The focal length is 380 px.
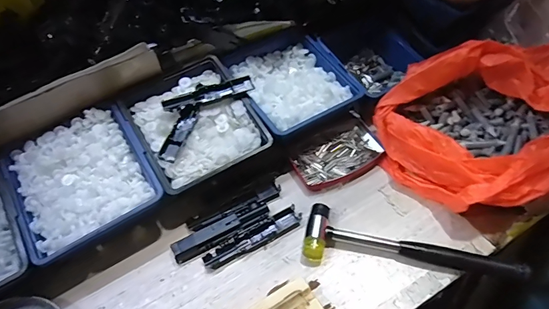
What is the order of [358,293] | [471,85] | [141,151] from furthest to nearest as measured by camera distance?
1. [471,85]
2. [141,151]
3. [358,293]

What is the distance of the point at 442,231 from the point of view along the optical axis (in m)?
0.435

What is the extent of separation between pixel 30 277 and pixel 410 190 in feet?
1.422

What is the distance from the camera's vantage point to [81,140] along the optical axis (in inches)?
18.03

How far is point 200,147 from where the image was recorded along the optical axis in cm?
46.7

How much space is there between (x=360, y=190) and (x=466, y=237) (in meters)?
0.126

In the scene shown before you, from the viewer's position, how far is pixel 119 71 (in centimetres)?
49.0

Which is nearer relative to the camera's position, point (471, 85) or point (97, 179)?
point (97, 179)

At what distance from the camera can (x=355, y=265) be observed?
0.419 metres

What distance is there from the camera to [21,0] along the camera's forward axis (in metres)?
0.562

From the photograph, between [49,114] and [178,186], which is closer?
[178,186]

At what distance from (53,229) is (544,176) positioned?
52.0 centimetres

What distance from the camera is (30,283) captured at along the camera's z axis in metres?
0.388

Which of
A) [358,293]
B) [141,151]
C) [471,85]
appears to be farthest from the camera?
[471,85]

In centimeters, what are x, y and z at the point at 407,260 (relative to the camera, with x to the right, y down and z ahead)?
(14.4, 11.4, 41.3)

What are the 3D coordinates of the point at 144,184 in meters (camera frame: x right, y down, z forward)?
(-0.149, 0.034, 0.433)

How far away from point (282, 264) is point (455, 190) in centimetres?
21.5

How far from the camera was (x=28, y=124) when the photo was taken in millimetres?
471

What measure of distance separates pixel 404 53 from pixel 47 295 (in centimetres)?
56.3

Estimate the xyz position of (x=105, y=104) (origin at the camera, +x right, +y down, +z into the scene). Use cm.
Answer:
(-21.4, -6.4, 47.4)

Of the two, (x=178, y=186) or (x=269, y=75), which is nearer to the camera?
(x=178, y=186)

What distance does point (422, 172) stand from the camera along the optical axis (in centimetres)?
46.3

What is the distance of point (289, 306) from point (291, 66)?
33.6 cm
